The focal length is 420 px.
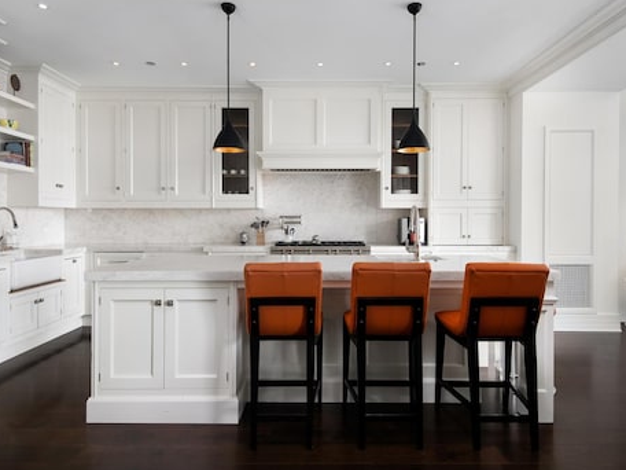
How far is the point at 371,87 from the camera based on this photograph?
463 cm

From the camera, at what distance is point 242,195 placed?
4970mm

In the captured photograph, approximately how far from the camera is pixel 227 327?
2542 mm

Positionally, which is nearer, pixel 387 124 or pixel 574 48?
pixel 574 48

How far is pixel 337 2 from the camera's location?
2952mm

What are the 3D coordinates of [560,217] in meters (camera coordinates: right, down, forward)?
(2.76, -0.19, 4.43)

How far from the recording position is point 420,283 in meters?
2.14

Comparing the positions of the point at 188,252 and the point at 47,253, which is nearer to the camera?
the point at 47,253

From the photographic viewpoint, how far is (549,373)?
7.98 ft

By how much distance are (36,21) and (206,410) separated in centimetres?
325

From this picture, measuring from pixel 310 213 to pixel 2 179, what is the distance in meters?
3.24

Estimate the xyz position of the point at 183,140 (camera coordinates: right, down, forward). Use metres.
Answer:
(-1.50, -1.10, 4.97)

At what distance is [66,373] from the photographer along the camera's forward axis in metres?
3.52

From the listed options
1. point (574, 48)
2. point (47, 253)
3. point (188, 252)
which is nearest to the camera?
point (574, 48)

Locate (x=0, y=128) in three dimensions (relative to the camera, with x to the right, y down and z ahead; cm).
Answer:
(-269, -93, 382)

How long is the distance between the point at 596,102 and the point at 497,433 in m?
3.88

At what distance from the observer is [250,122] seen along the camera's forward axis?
495 cm

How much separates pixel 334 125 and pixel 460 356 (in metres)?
2.93

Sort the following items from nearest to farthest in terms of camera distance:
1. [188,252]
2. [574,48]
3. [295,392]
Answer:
[295,392]
[574,48]
[188,252]

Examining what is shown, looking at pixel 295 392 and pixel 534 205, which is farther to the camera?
pixel 534 205

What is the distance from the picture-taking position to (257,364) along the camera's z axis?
7.24 ft

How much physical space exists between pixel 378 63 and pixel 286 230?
225 centimetres

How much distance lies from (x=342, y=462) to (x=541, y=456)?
104 cm
